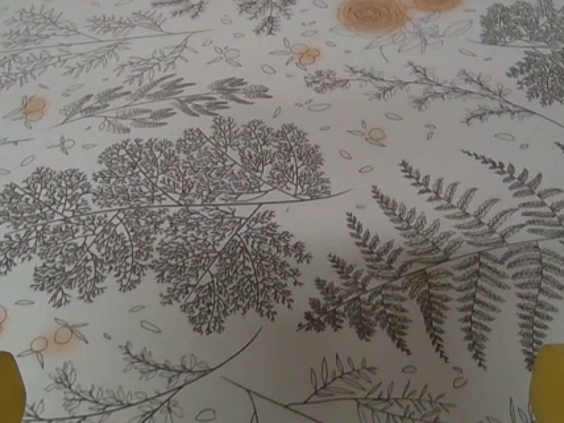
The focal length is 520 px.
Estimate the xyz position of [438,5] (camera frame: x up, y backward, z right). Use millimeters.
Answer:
(120, -295, 92)

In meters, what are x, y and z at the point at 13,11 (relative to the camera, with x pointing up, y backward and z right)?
(0.125, -0.309, -0.168)

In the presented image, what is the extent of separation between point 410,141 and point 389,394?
0.376ft

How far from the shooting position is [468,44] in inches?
10.85

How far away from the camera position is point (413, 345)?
0.189 meters

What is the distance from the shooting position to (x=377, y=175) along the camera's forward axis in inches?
9.06

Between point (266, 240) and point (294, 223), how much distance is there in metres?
0.014

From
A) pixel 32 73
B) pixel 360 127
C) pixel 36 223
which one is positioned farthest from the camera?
pixel 32 73

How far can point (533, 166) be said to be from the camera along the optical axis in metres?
0.230

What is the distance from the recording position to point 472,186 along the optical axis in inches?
8.86

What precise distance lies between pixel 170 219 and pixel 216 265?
3.1cm

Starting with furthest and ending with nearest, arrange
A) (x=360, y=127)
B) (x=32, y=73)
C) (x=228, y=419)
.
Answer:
(x=32, y=73) → (x=360, y=127) → (x=228, y=419)

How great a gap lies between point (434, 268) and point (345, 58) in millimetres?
127

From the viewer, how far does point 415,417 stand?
17.6 centimetres

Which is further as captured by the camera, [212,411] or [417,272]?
[417,272]

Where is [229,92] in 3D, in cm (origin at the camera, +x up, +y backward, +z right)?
(6.1, -26.2, -2.7)

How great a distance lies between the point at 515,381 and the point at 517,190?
8.2 cm

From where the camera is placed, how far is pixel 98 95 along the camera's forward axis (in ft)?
0.868

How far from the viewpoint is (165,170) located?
23.6cm

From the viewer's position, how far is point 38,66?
279 millimetres

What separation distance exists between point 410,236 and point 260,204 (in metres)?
0.064

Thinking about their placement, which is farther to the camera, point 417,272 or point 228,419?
point 417,272
